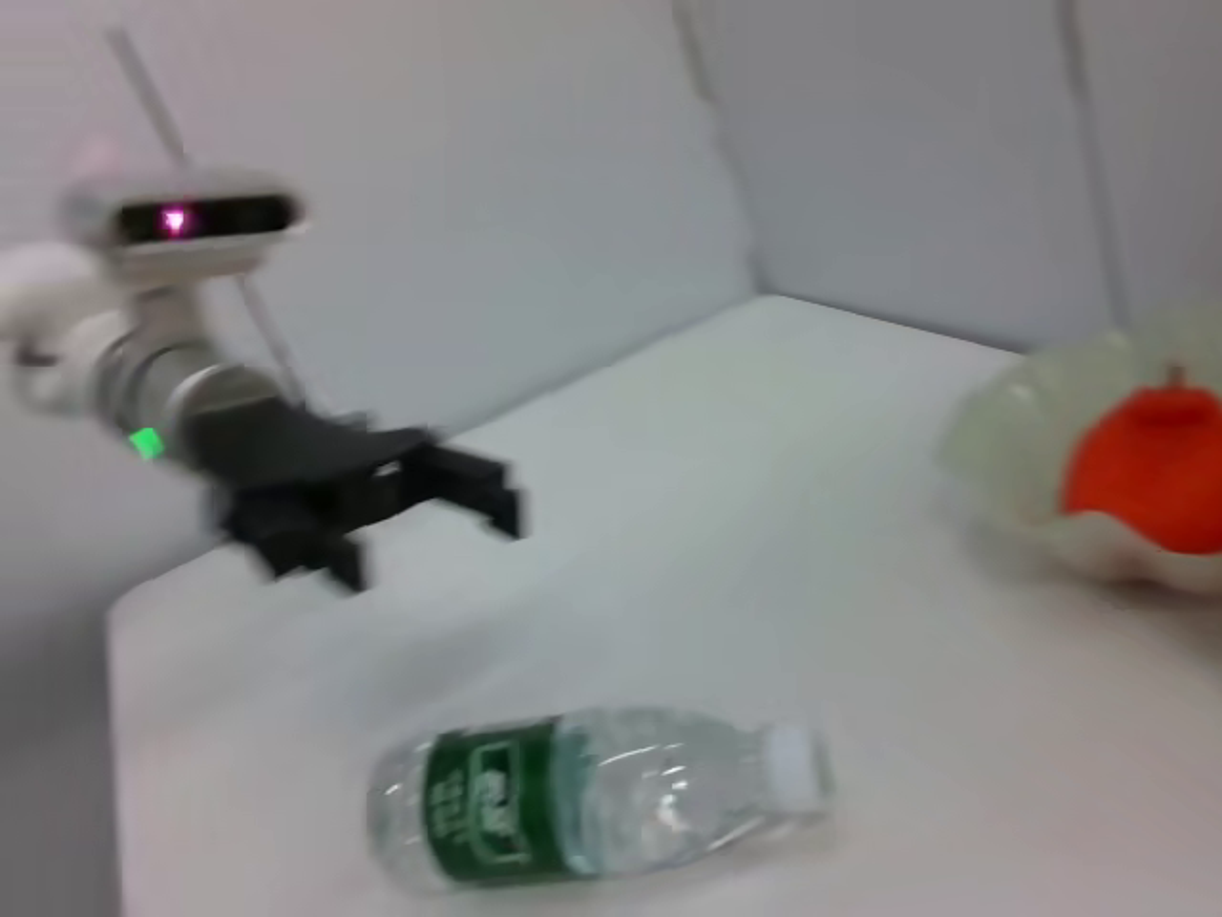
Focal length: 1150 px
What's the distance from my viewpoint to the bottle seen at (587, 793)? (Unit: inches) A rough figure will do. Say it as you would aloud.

seventeen inches

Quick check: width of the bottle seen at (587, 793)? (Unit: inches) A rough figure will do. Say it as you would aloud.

two inches

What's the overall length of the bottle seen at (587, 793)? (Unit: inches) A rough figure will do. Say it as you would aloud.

seven inches

